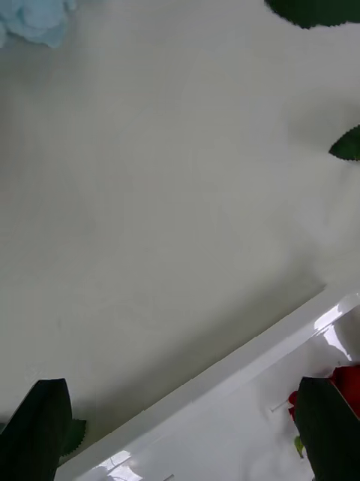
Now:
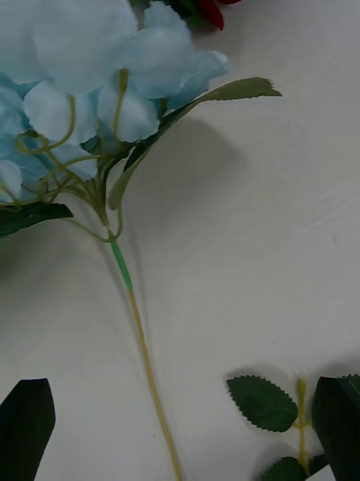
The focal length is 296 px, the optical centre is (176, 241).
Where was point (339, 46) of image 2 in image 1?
[60, 156]
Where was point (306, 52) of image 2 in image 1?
[30, 161]
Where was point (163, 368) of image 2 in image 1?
out of view
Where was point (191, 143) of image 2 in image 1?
out of view
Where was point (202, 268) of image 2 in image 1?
out of view
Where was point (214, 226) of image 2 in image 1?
out of view
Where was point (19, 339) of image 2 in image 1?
out of view
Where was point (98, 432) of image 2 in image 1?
out of view
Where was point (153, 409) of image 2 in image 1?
out of view
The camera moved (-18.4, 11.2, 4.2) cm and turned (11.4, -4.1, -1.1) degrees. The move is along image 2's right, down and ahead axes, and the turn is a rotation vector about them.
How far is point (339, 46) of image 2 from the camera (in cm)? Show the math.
Match in image 1: (60, 156)
Lens distortion: small
Without the rotation = (60, 156) rotated by (-11.4, 4.1, 1.1) degrees = (88, 216)
Shift in x = 88 - 339 = -251 px
Pixels from centre = 88 - 176 = -88 px
Depth = (focal length * move right - pixels from centre * move ahead) / shift = (296 * (-18.4) - (-88) * 4.2) / (-251) = (-5446.4 - (-369.6)) / (-251) = -5076.8 / (-251) = 20.2 cm
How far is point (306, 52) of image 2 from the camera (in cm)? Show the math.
Match in image 1: (30, 161)
Lens distortion: small
Without the rotation = (30, 161) rotated by (-11.4, 4.1, 1.1) degrees = (61, 221)
Shift in x = 61 - 306 = -245 px
Pixels from centre = 61 - 176 = -115 px
Depth = (focal length * move right - pixels from centre * move ahead) / shift = (296 * (-18.4) - (-115) * 4.2) / (-245) = (-5446.4 - (-483)) / (-245) = -4963.4 / (-245) = 20.3 cm
